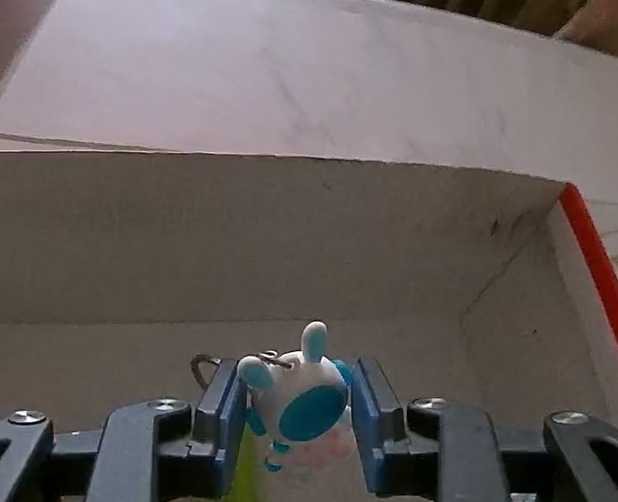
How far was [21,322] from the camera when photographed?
0.862ft

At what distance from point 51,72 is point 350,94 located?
0.630 feet

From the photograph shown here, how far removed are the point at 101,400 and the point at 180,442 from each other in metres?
0.167

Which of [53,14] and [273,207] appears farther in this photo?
[53,14]

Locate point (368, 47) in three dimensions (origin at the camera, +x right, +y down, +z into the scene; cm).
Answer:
(4.3, -14.8, 44.9)

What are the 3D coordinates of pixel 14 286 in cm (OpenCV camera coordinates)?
(-11.8, 1.5, 23.9)

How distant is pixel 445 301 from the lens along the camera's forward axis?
0.312 meters

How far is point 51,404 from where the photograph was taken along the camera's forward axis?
0.249 m

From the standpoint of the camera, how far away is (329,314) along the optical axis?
0.303 metres

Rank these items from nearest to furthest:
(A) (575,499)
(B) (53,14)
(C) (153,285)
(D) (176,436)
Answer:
(A) (575,499) → (D) (176,436) → (C) (153,285) → (B) (53,14)

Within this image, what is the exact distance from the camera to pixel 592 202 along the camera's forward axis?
16.63 inches

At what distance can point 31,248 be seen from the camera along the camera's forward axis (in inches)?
8.78

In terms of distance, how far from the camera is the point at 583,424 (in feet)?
0.318

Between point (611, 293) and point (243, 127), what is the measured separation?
0.230 meters

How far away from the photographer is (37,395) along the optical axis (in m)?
0.250

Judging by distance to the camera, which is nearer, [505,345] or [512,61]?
[505,345]

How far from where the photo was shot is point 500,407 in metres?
0.289

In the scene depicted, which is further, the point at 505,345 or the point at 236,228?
the point at 505,345

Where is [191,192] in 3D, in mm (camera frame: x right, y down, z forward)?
(-40, -20, 218)

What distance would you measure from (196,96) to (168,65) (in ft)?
0.104

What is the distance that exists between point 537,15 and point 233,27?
2.311 feet

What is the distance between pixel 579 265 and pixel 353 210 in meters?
0.094

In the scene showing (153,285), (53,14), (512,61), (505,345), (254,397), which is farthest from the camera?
(512,61)
